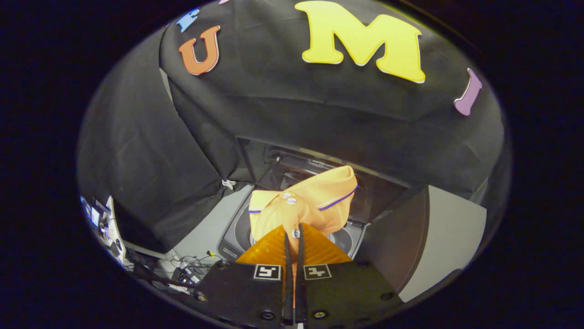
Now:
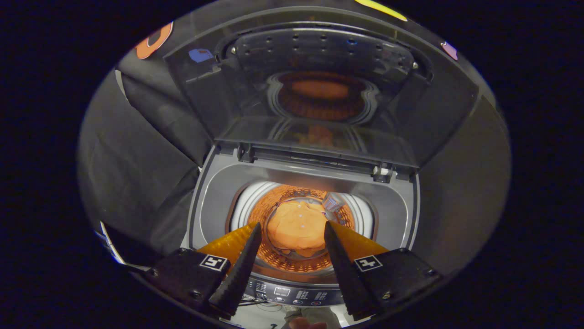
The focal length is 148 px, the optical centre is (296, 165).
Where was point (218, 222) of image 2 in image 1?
[245, 228]
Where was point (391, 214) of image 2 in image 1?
[343, 245]
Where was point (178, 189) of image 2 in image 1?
[199, 193]
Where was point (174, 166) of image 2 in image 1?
[203, 174]
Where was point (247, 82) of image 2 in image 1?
[280, 170]
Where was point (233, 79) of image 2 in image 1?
[274, 166]
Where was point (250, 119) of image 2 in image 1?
[278, 183]
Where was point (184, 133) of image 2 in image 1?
[218, 151]
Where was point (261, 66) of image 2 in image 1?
[287, 168]
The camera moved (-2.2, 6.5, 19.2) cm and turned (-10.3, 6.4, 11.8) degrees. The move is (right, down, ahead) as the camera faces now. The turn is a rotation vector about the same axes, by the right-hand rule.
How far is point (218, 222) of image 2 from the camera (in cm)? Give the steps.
In image 1: (245, 228)
Lens distortion: too large to triangulate
Depth ≈ 21.2 cm
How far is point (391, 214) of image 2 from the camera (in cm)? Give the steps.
In image 1: (343, 245)
Lens distortion: too large to triangulate
Depth ≈ 18.9 cm
